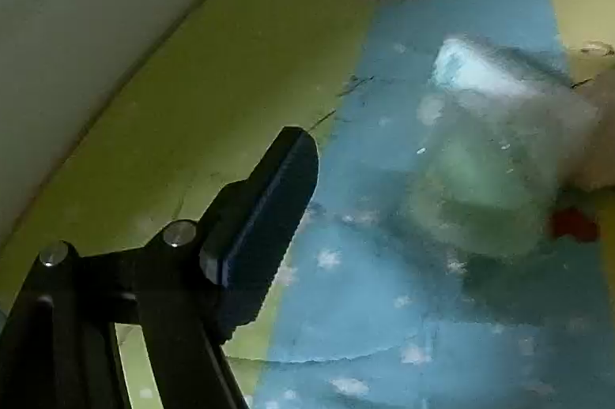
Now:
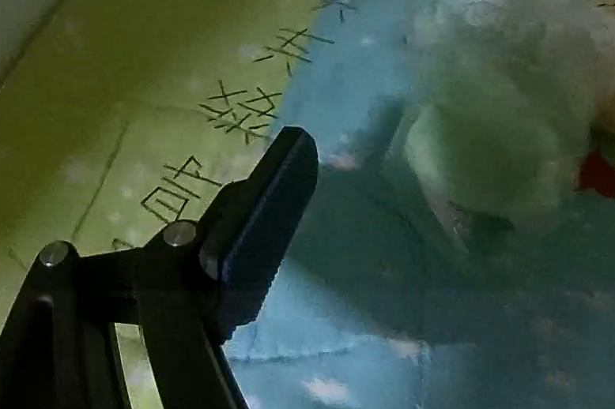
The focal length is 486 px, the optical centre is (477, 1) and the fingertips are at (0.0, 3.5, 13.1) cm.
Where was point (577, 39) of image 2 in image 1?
[546, 117]
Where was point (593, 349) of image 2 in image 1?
[571, 364]
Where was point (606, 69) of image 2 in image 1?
[570, 142]
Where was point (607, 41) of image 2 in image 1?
[570, 118]
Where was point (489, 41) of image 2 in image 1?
[477, 119]
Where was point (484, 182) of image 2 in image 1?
[474, 229]
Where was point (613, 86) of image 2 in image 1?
[578, 154]
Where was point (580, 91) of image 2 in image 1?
[548, 159]
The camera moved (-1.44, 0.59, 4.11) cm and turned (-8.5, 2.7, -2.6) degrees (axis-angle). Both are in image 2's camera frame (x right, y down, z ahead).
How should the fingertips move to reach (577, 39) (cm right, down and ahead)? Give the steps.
In image 1: (546, 117)
Lens distortion: small
Corrected for the turn = (546, 117) rotated by (8.5, -2.7, 2.6) degrees = (518, 45)
Disparity in x = 518 - 577 = -59 px
Pixels from centre = 518 - 477 = 41 px
Depth = (focal length * move right - pixels from centre * move ahead) / disparity = (486 * (-1.44) - 41 * 4.11) / (-59) = (-699.84 - 168.51) / (-59) = -868.35 / (-59) = 14.7 cm
Right of the camera = (x - centre x) * depth / focal length = (577 - 477) * 14.7 / 486 = 3.0 cm
Down from the camera = (y - centre y) * depth / focal length = (39 - 1) * 14.7 / 486 = 1.1 cm
Offset = (right, down, depth) - fingertips = (3.0, 1.1, 14.7) - (0.0, 3.5, 13.1) = (3.0, -2.4, 1.6) cm
If I closed now, would that point be between the fingertips? no
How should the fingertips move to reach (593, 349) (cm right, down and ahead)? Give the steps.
In image 1: (571, 364)
Lens distortion: too large to triangulate
Depth by eye ~ 11.5 cm
Right of the camera ~ 3.5 cm
Down from the camera ~ 10.4 cm
Offset = (right, down, depth) - fingertips = (3.5, 10.4, 11.5) - (0.0, 3.5, 13.1) = (3.5, 6.9, -1.6) cm
If I closed now, would that point be between the fingertips? no
